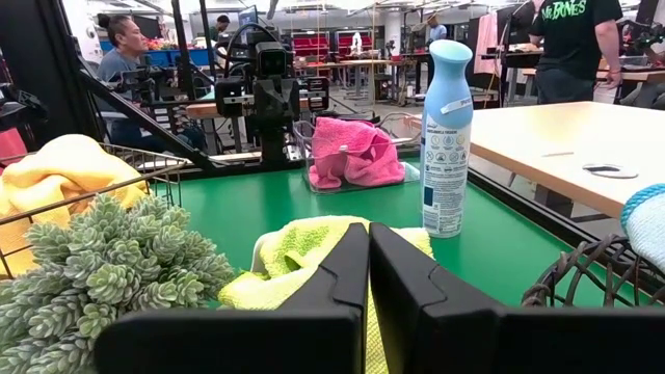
What is the direct line distance between point column 474, row 235 and point column 170, row 96?
A. 1199 cm
B. 262 cm
C. 722 cm
D. 435 cm
B

Is point column 473, row 175 nearer than 30 cm to the camera or not?
A. No
B. Yes
A

What's the camera depth reading for point column 224, row 97?
A. 241 cm
B. 114 cm
C. 54 cm
D. 26 cm
C

Point column 69, row 281 vs point column 205, row 171: is the first one nearer the camera?
A. Yes
B. No
A

Where along the depth axis is point column 59, row 33, counting from the camera?
A. 29 cm
B. 14 cm
C. 61 cm
C

Which one is closer up, point column 474, row 235 or point column 170, row 96?
A. point column 474, row 235
B. point column 170, row 96
A

How far off is point column 224, row 97 from point column 205, row 171?
A. 28 cm
B. 13 cm
A

